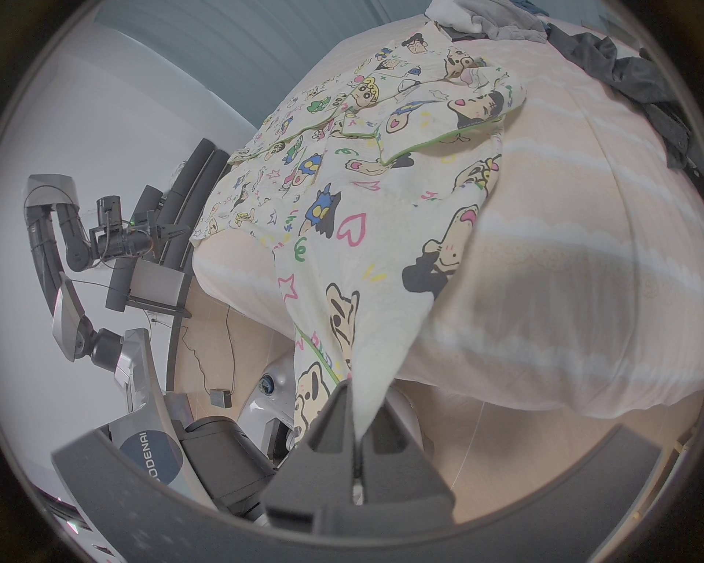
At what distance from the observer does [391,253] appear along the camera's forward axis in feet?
0.320

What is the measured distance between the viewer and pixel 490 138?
0.107 metres

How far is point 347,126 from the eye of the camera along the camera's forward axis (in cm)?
18.3

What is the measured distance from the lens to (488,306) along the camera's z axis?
9.3 centimetres

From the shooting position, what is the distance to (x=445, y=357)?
4.39 inches

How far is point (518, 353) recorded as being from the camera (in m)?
0.084

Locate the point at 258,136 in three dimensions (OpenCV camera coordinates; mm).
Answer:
(-269, -422, 432)

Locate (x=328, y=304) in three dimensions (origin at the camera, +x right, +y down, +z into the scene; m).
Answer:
(-0.014, 0.014, 0.115)

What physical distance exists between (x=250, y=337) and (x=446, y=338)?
101.9 centimetres

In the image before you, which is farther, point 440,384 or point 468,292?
point 440,384

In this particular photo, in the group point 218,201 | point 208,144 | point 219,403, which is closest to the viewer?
point 218,201

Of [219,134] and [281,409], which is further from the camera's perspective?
[219,134]

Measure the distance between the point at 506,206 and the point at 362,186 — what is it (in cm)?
9.9

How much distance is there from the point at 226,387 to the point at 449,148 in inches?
53.68

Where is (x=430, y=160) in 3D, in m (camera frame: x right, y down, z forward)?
(0.061, -0.093, 0.124)

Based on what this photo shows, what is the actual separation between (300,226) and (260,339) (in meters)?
0.880

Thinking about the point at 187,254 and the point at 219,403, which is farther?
the point at 187,254

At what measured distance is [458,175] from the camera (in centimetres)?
11.3

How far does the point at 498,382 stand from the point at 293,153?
34.8cm

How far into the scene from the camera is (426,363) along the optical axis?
0.121 meters

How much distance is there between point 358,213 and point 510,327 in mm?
114

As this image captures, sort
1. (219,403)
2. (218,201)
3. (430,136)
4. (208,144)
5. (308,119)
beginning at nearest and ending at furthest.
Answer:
(430,136) → (308,119) → (218,201) → (219,403) → (208,144)

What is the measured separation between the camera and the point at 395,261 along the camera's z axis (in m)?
0.095
